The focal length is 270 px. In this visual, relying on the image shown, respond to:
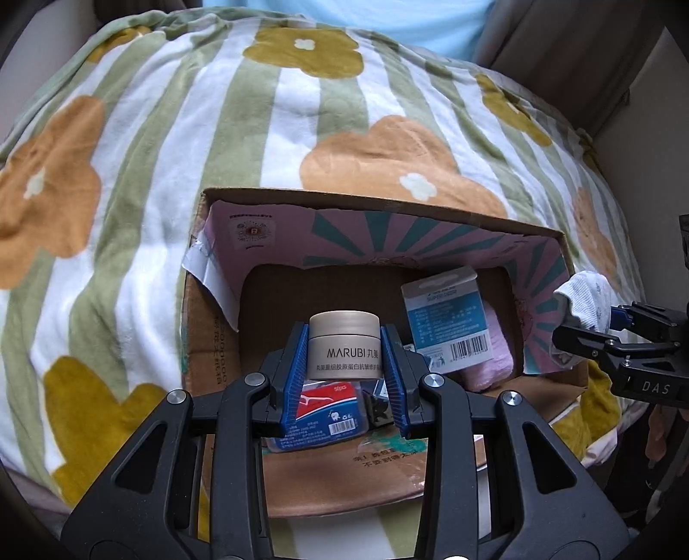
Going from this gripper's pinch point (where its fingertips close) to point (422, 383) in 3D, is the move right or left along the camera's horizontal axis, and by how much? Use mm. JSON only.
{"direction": "right", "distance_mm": 24}

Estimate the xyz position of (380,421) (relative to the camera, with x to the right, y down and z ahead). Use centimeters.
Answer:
(2.8, 13.3, 19.1)

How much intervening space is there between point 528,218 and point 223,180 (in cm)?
43.5

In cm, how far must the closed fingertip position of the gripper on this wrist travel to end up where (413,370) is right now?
5.2

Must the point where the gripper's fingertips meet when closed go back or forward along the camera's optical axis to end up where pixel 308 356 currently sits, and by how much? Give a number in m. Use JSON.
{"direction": "back", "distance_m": 0.029}

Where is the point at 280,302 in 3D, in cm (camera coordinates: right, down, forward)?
(-5.6, 3.4, 22.2)

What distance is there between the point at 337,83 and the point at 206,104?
224 mm

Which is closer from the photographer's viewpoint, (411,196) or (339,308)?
(339,308)

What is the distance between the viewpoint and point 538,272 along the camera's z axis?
0.792 feet

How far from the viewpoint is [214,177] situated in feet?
0.878

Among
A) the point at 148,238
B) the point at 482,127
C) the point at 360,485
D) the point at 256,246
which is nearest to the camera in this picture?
the point at 360,485

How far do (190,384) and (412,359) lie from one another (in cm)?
9.9

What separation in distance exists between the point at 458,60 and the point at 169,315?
1.050 m

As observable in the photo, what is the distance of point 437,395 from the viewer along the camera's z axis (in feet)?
0.229

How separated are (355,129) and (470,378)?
0.351 meters

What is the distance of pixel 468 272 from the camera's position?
22.6cm

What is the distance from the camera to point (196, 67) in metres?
0.301

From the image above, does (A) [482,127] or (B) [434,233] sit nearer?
(B) [434,233]

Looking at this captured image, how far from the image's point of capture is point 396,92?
42.2 centimetres

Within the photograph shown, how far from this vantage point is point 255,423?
0.207ft

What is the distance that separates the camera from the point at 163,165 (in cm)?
25.3

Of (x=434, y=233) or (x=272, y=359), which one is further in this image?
(x=434, y=233)

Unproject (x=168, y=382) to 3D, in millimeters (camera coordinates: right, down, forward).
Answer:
(-153, 104, 174)

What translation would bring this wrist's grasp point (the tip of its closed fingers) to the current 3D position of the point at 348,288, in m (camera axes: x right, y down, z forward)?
(0.002, -0.011, 0.110)

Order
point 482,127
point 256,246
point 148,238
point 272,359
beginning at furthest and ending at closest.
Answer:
1. point 482,127
2. point 148,238
3. point 256,246
4. point 272,359

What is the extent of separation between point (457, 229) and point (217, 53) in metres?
0.521

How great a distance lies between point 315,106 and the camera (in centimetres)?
34.5
